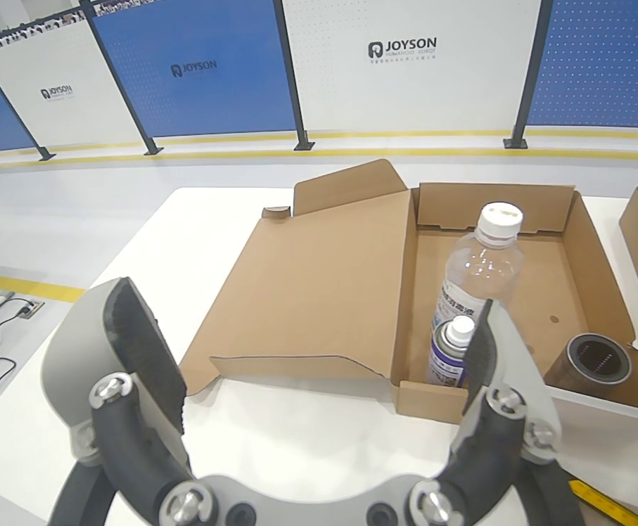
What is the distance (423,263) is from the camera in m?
0.481

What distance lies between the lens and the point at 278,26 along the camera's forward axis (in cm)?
214.2

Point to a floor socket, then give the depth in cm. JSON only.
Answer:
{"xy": [30, 309], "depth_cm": 166.0}

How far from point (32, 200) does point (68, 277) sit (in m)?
1.372

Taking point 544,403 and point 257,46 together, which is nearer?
point 544,403

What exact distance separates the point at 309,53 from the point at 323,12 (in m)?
0.240

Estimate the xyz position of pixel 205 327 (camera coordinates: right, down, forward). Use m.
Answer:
(-0.153, 0.087, 0.449)

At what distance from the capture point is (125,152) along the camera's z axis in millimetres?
3068

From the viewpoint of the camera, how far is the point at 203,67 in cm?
243.3

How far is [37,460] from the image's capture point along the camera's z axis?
1.155 feet

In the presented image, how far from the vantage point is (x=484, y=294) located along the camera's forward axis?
11.22 inches

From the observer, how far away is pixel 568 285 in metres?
0.418

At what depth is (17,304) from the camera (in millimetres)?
1699

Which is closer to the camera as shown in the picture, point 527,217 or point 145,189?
point 527,217

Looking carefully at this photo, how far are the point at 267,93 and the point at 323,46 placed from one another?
519mm

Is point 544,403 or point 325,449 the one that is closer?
point 544,403

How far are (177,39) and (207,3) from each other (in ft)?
1.136

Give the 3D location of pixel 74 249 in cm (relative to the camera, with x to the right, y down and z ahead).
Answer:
(-150.7, -8.3, 200.1)
